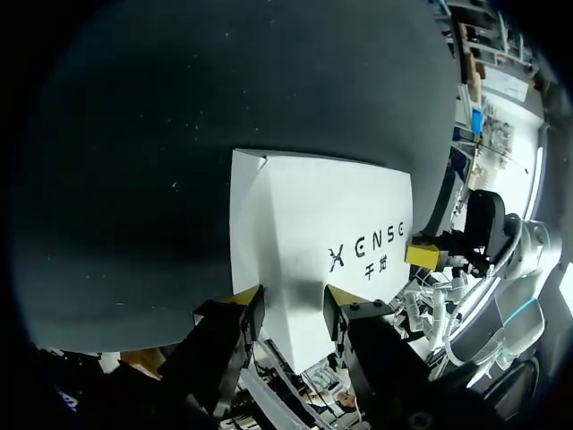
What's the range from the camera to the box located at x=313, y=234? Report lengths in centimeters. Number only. 11.2
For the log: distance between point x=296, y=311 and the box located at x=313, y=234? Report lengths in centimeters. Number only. 4.9
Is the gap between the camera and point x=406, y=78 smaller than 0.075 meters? No
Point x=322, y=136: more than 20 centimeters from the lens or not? No
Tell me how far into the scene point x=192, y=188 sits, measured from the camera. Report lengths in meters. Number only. 0.108
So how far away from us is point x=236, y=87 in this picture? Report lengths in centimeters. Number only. 9.4
